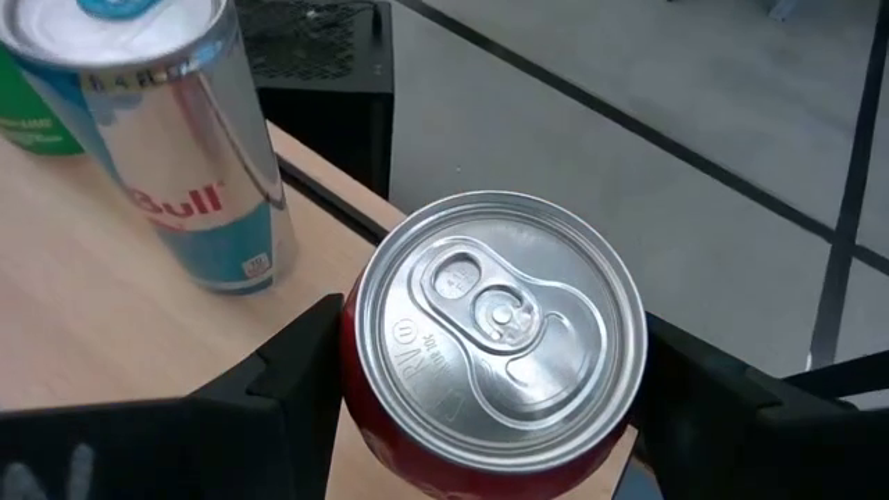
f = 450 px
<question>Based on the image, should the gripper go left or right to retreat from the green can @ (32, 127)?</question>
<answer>right</answer>
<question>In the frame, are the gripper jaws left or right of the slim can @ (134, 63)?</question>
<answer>right</answer>
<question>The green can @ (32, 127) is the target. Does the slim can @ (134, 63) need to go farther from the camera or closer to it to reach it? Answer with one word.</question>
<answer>farther</answer>
